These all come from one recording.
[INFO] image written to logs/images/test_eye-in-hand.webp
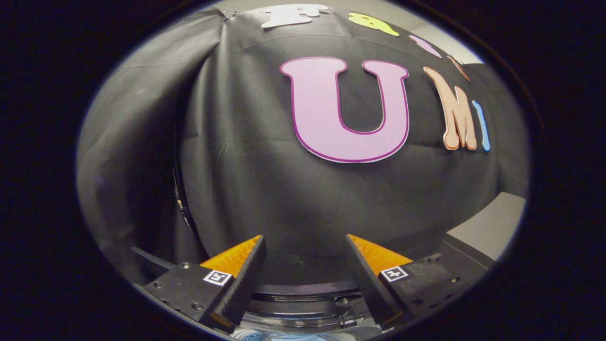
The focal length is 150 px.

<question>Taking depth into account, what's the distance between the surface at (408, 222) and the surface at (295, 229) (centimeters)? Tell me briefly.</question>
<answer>27.9 cm</answer>
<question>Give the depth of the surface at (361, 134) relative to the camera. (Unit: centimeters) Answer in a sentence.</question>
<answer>I'd estimate 27.1 cm.</answer>
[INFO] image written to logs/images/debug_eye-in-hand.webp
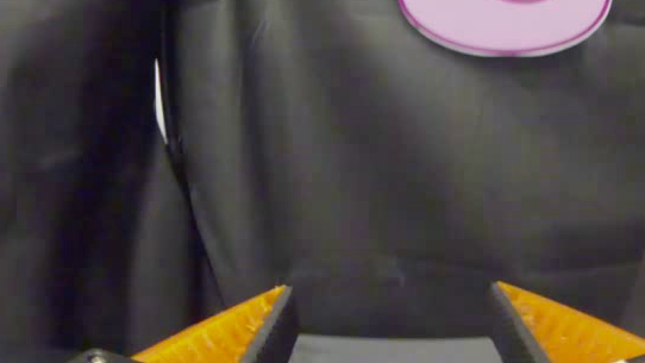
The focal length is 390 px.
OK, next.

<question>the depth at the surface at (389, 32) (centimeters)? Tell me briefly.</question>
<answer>Close to 36.4 cm.</answer>
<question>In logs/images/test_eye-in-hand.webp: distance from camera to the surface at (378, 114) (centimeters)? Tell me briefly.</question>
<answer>Looks like 26.2 cm.</answer>
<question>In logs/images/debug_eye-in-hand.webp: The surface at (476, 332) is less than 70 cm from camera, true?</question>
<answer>Yes.</answer>
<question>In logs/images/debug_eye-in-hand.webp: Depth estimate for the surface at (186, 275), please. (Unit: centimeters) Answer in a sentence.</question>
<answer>It's roughly 48.6 cm from the lens.</answer>
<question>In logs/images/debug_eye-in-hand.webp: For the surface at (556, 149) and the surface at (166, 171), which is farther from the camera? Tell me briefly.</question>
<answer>Looks like the surface at (166, 171).</answer>
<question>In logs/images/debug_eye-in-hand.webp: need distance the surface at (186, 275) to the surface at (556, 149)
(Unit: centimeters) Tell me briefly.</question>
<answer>Around 48.2 cm.</answer>
